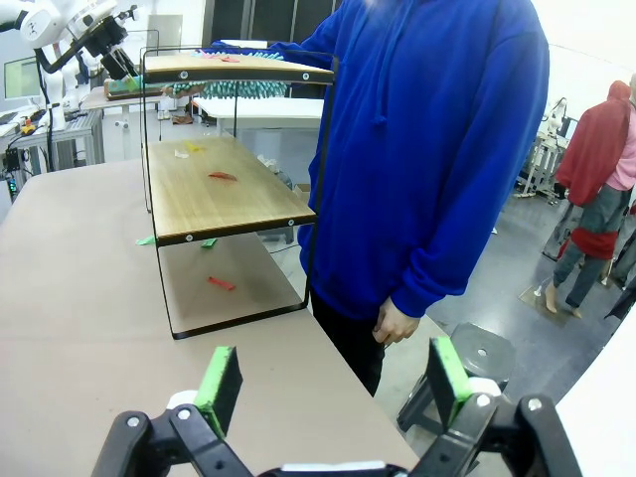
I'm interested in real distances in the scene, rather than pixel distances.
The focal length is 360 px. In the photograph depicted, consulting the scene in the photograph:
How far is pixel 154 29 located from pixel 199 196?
5.822m

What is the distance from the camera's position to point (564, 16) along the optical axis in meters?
3.632

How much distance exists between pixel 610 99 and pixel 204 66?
227.9 cm

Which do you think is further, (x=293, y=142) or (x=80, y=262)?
(x=293, y=142)

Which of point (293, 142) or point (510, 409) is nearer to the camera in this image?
point (510, 409)

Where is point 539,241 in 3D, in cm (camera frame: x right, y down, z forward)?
(195.5, -5.4, 276.1)

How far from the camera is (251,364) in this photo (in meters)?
0.439

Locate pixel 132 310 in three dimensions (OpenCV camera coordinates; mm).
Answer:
(-281, 94, 485)

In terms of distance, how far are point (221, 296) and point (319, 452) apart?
0.960ft

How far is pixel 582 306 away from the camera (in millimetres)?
1973

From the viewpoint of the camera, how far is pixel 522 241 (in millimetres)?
2716

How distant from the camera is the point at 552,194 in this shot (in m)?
4.007

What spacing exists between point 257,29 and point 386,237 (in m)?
7.119

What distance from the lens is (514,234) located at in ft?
9.317

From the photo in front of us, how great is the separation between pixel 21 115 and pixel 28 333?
264.6 centimetres

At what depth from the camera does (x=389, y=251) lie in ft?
1.820

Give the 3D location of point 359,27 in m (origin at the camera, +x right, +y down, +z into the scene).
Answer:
(0.067, -0.367, 0.514)

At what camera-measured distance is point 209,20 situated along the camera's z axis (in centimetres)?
502.3

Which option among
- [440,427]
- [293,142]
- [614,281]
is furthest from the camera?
[293,142]

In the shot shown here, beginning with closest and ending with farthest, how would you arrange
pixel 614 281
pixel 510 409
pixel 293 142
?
pixel 510 409, pixel 614 281, pixel 293 142

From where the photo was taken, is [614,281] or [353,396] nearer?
[353,396]

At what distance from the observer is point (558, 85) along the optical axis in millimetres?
4136

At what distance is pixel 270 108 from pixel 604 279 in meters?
2.857
